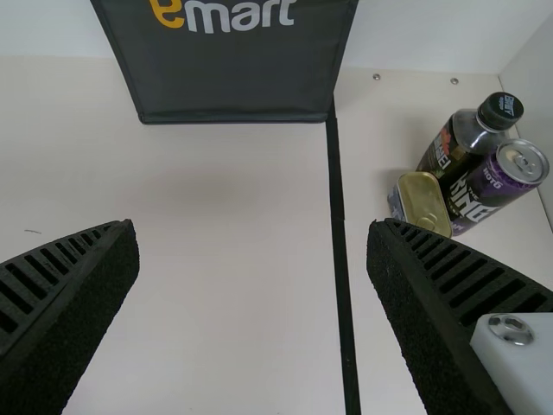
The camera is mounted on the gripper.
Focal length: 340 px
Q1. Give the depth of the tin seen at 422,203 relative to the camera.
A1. 17.1 inches.

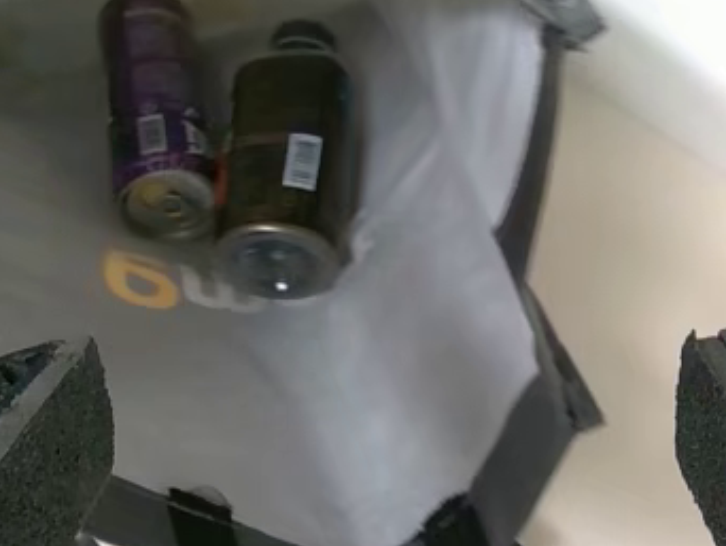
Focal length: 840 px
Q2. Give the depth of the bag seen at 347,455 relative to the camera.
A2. 15.1 inches.

